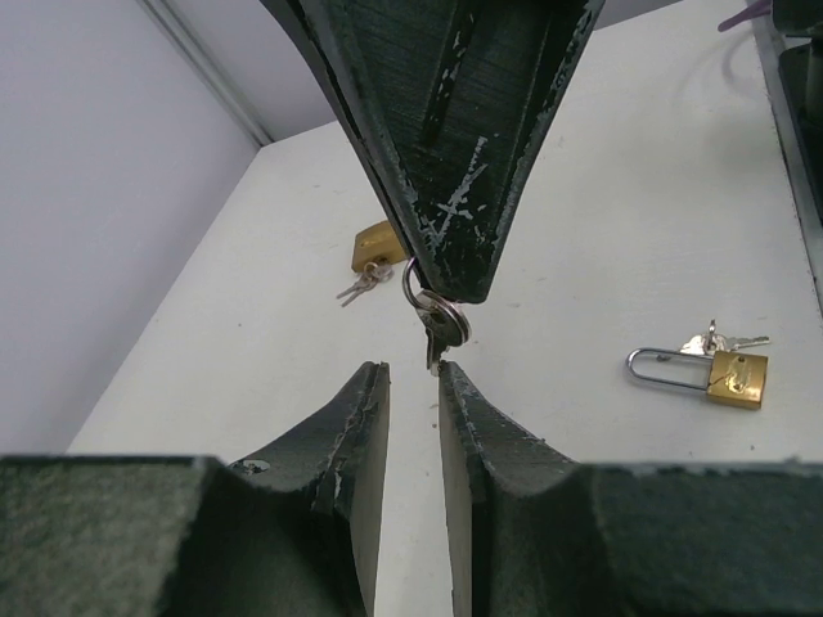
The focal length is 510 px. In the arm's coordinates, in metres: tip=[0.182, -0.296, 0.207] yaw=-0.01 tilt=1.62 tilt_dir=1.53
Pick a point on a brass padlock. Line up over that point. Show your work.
Brass padlock: pixel (376, 243)
Where the gripper would land: (574, 558)
Offset right in the image ≈ -0.127 m
Offset up in the image ≈ 0.304 m
Image right, in the arm's axes = (cos(yaw), sin(yaw)) = (cos(-0.01), sin(-0.01)) = (1.000, -0.010)
Image up, in the arm's axes = (-sin(yaw), cos(yaw)) = (0.010, 1.000)
Move = offset right · image right + offset up · image up = -0.127 · (1.000, -0.010) + 0.304 · (0.010, 1.000) = (-0.124, 0.305) m
Goal = tip + move = (0.182, -0.296) + (-0.124, 0.305) = (0.058, 0.009) m
Length of the move = √((-0.124)² + 0.305²) = 0.329 m
Already lined up (within 0.02 m)? 0.329 ≥ 0.02, so no
